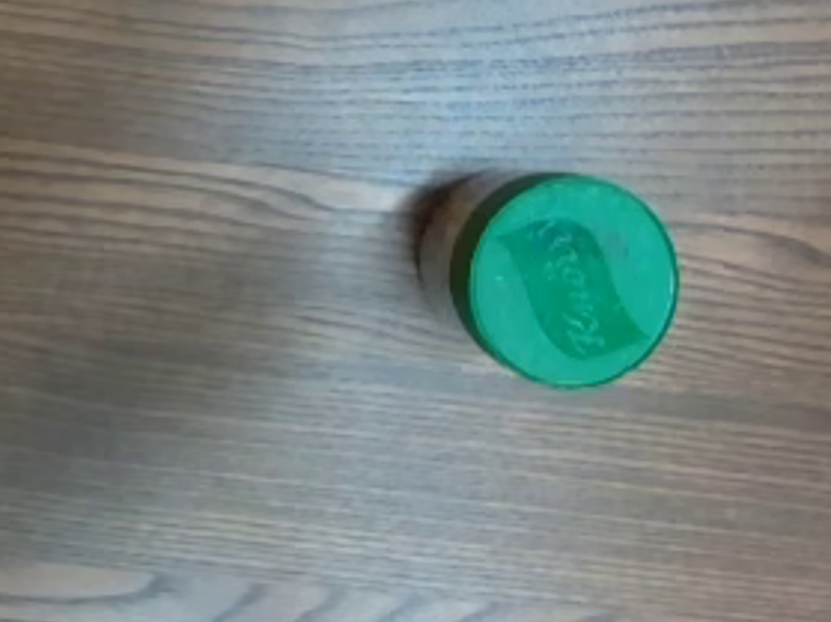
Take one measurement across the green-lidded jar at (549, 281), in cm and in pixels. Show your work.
Physical size ≈ 6.4 cm
Endpoints: (549, 174), (549, 385)
Size in the image = 385 - 174 = 211 px
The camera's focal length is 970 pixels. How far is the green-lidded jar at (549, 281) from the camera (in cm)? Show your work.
Depth = focal length · physical size / size in the image = 970 · 6.4 / 211 = 29.4 cm
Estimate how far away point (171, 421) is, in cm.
37.3
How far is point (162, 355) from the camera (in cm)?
37.2
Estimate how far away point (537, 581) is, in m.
0.384
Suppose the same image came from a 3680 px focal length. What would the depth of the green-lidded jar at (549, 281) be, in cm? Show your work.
Depth = focal length · physical size / size in the image = 3680 · 6.4 / 211 = 111.6 cm
